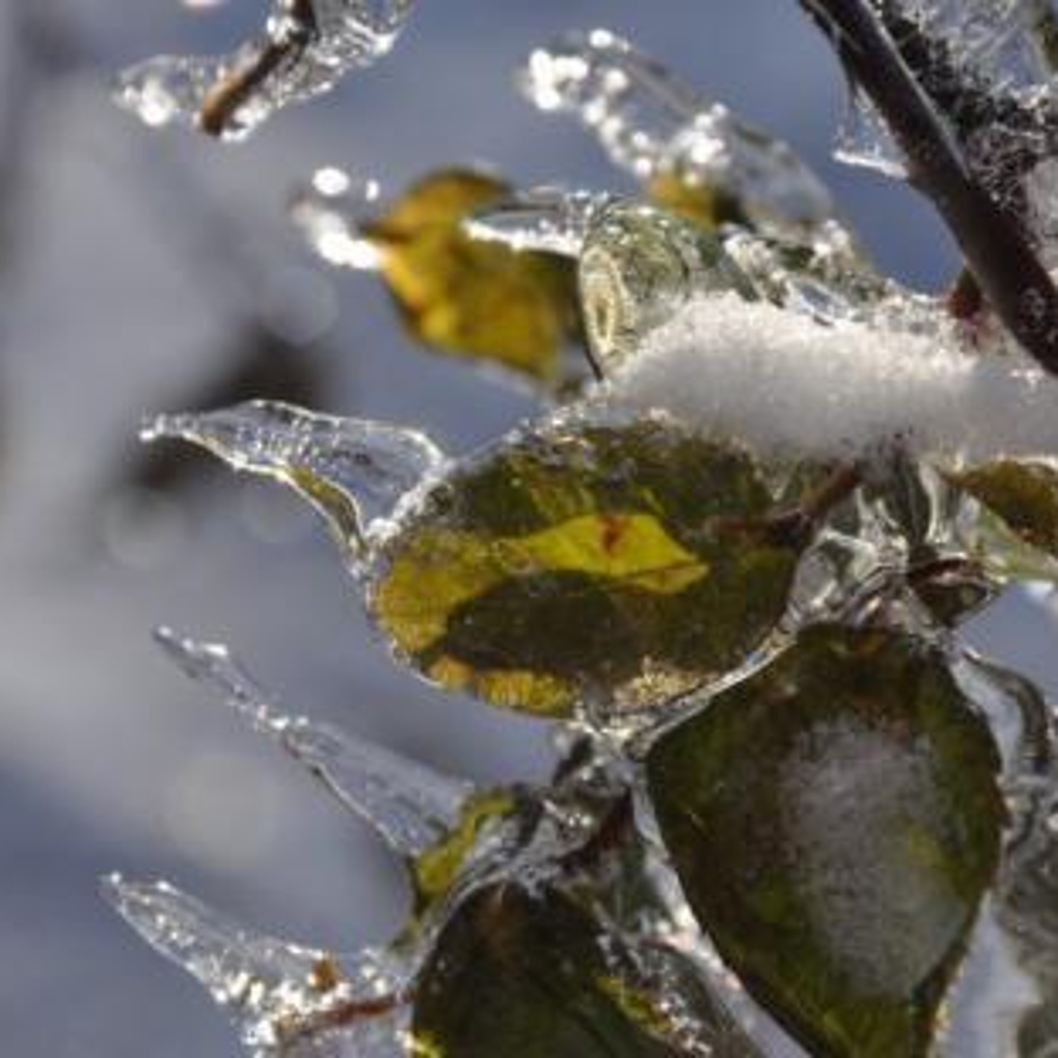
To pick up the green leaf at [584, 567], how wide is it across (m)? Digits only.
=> 0.023
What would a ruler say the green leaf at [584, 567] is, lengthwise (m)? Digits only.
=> 0.034
